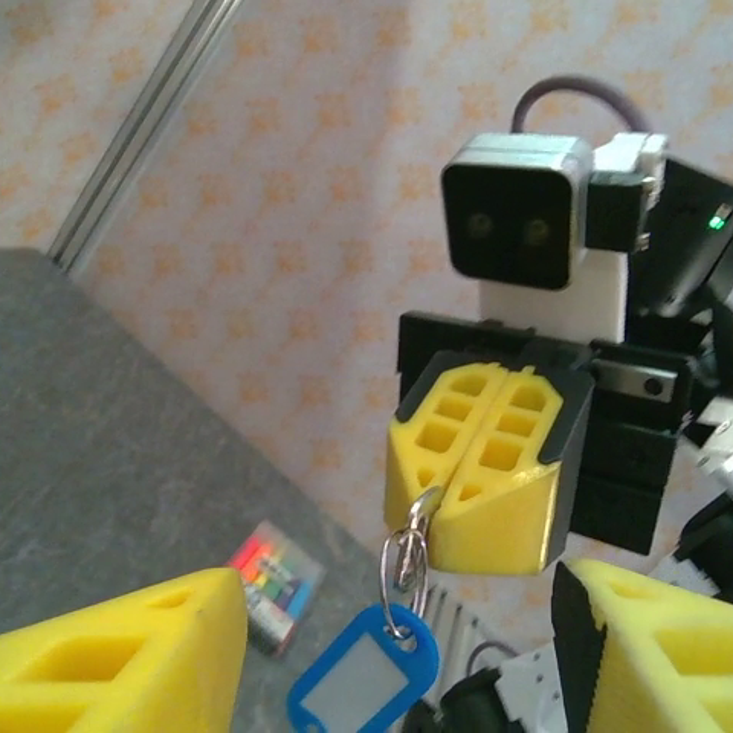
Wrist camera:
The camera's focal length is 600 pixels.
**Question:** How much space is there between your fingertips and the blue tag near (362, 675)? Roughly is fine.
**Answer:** Something like 5 centimetres.

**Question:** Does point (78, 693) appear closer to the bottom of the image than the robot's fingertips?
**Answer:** Yes.

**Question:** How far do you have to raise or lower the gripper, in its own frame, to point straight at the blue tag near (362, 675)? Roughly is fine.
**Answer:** It's 4 centimetres down.

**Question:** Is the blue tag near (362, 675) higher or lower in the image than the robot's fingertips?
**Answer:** The blue tag near (362, 675) is lower in the image.

